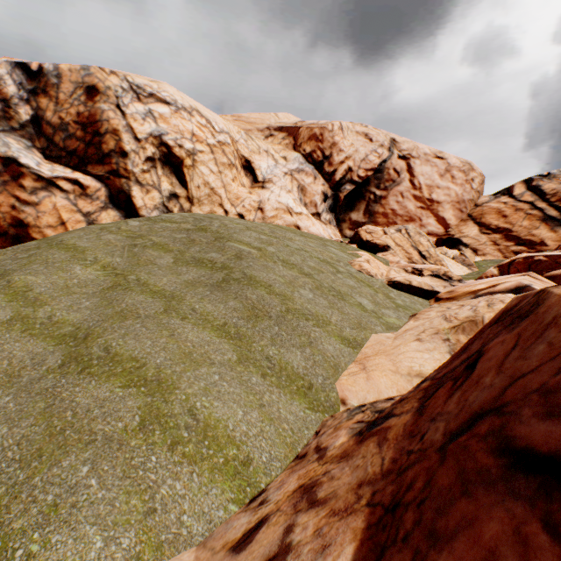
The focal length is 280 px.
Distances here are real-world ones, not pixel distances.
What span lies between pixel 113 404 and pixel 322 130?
35939 mm

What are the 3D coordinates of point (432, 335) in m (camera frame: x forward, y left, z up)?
(9.26, -5.02, -1.81)

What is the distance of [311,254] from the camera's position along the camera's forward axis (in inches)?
671

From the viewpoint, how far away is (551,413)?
1750mm

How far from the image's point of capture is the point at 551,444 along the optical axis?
63.7 inches

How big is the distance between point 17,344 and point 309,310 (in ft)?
29.1

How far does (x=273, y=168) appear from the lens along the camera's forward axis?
102ft

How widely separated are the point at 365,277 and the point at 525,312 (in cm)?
1330

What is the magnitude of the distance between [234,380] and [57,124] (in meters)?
22.6

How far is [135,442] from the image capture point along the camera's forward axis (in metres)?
4.96

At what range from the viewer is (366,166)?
35.3m

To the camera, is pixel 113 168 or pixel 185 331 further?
pixel 113 168

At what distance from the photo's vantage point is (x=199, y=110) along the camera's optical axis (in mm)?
24406

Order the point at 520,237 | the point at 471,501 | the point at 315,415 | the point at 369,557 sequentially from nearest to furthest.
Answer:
the point at 471,501
the point at 369,557
the point at 315,415
the point at 520,237

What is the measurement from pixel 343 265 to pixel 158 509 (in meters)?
15.0

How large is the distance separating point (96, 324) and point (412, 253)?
24142 millimetres

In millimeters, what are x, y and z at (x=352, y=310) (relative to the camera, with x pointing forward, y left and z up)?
(12086, -3116, -1303)

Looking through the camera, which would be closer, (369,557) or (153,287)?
(369,557)

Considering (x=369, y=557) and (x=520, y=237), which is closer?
(x=369, y=557)

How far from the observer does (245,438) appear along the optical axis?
5.70 metres

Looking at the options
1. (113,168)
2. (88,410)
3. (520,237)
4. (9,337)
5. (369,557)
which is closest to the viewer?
(369,557)

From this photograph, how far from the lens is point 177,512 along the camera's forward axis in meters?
4.26

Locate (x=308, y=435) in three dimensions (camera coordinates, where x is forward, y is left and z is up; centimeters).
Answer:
(653, -64, -360)
